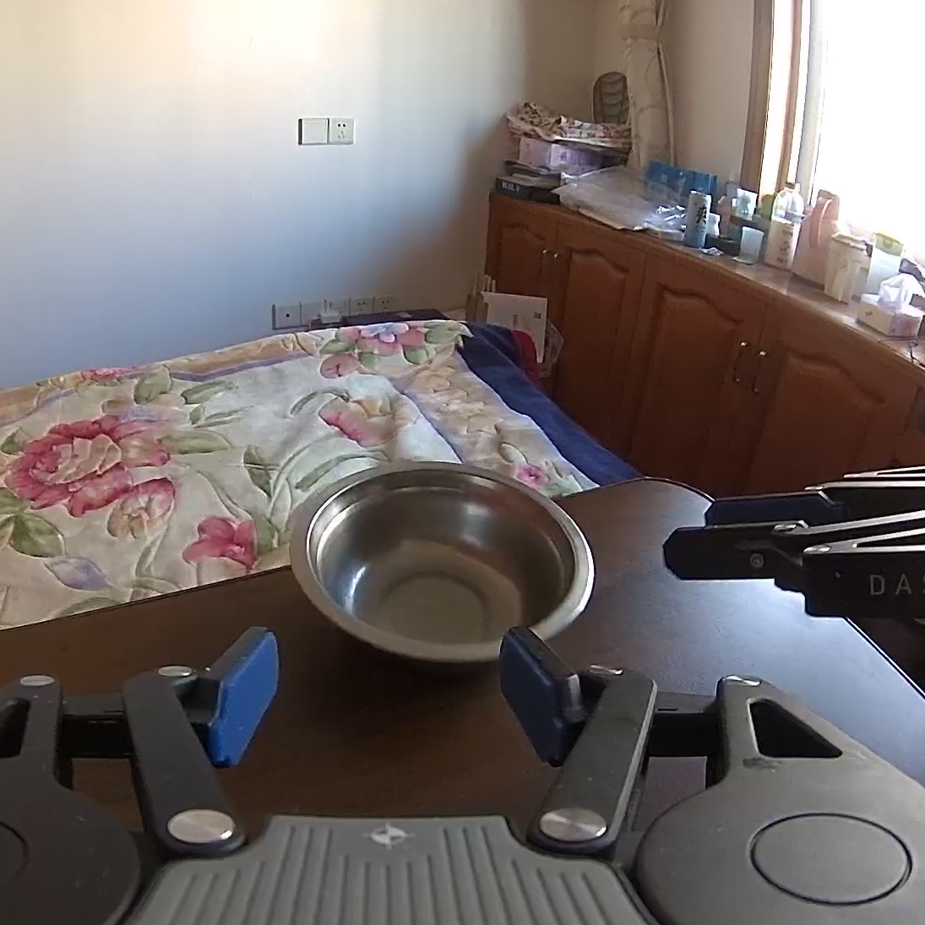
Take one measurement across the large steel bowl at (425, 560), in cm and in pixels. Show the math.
Actual size ≈ 12.6 cm
Edges: (290, 548), (592, 576)
Apparent size = sqrt((592 - 290)^2 + (576 - 548)^2) = 303 px
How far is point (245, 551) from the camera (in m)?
0.740
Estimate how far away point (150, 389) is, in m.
1.049
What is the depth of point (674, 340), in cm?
136.2
